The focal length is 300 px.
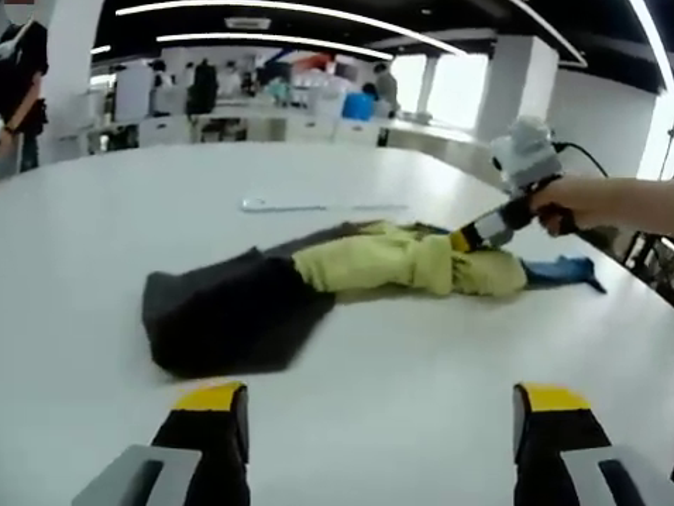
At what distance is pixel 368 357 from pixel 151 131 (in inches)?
93.67

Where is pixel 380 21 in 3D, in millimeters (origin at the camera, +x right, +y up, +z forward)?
(564, 3924, 3923)

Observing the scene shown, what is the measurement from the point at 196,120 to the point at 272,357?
2.273 m

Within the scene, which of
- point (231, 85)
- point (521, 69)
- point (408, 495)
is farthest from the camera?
point (231, 85)

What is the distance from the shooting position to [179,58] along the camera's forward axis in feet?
14.406

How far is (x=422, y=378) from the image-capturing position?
0.208 meters

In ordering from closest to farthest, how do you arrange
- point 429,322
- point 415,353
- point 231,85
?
point 415,353 → point 429,322 → point 231,85

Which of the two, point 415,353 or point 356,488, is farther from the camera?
point 415,353

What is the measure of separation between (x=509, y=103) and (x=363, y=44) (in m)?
3.721

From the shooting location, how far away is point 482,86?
13.387 feet

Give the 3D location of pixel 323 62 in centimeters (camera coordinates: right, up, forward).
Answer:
(-40.5, 394.1, 532.7)

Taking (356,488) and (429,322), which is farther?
(429,322)

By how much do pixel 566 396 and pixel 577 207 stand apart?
0.278 metres

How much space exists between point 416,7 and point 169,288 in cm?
499.2

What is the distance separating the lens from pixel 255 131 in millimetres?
4358

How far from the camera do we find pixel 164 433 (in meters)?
0.070

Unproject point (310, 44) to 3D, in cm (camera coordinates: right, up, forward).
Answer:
(-68.9, 428.2, 508.1)

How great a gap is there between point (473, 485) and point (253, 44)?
259.25 inches

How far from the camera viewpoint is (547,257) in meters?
0.436

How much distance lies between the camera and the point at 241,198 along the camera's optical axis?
482 mm

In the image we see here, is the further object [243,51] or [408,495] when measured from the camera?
[243,51]

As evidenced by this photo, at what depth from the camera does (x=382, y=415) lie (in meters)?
0.179

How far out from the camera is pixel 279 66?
5.150 m
